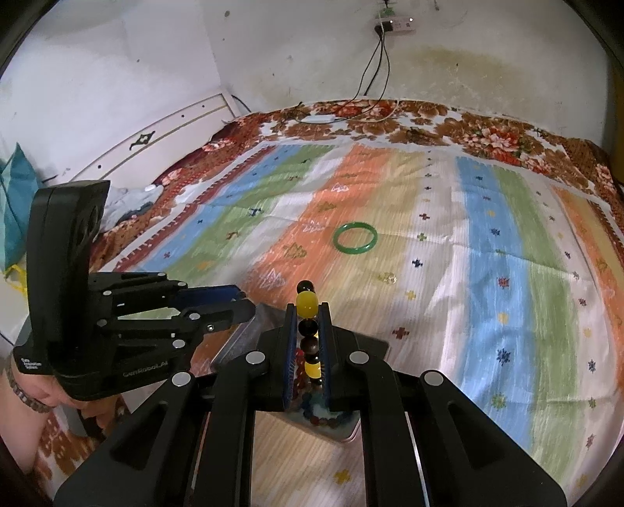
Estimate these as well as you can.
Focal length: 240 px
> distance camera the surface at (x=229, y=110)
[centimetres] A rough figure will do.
114 centimetres
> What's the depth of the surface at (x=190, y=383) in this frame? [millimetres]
62 millimetres
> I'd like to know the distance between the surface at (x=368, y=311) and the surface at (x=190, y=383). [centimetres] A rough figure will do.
26 centimetres
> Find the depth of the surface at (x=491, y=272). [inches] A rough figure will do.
11 inches
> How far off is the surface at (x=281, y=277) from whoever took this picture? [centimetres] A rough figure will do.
35 centimetres
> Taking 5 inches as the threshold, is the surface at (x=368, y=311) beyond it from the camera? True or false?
True
